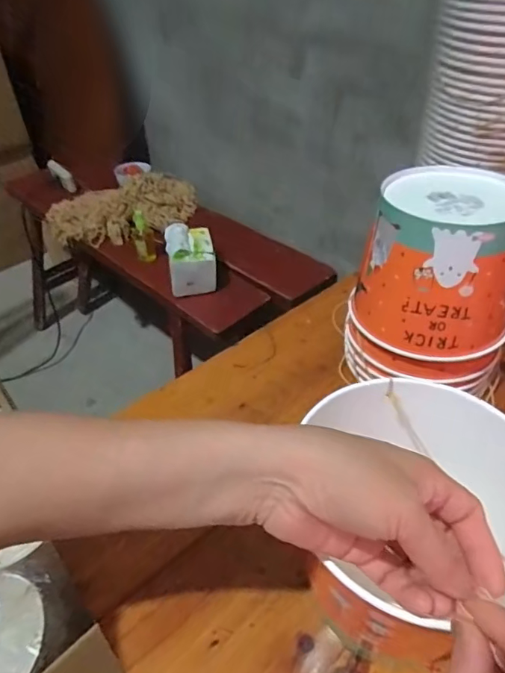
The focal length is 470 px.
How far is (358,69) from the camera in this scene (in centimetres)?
91.3

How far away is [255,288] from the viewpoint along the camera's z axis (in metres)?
1.02

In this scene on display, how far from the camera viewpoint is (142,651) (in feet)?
1.11

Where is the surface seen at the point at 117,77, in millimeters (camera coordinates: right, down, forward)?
(-411, -790, 1431)

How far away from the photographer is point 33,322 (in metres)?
1.53

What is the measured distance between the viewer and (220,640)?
0.34 m

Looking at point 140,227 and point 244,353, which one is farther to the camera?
point 140,227

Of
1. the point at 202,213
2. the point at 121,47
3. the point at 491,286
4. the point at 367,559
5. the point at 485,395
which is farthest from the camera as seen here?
the point at 121,47

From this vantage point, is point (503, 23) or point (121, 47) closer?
point (503, 23)

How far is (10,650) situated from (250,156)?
1232mm

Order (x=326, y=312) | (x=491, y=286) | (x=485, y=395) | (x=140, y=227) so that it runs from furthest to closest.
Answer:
(x=140, y=227) → (x=326, y=312) → (x=485, y=395) → (x=491, y=286)

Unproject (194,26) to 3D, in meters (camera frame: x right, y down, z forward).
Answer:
(-0.152, -0.816, 1.233)

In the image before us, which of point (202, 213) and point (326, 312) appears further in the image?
point (202, 213)

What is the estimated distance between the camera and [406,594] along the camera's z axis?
24.0 cm

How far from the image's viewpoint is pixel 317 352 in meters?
0.57

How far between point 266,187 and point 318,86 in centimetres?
39.3

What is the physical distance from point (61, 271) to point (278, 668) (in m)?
1.44

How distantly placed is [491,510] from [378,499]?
5.46 inches

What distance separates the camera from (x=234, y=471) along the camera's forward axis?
222mm

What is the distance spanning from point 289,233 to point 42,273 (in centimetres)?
78.1

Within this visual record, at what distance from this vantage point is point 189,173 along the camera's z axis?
1.51m

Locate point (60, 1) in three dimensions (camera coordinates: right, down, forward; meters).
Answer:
(-0.536, -0.939, 1.312)

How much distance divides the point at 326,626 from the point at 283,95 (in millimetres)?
1148
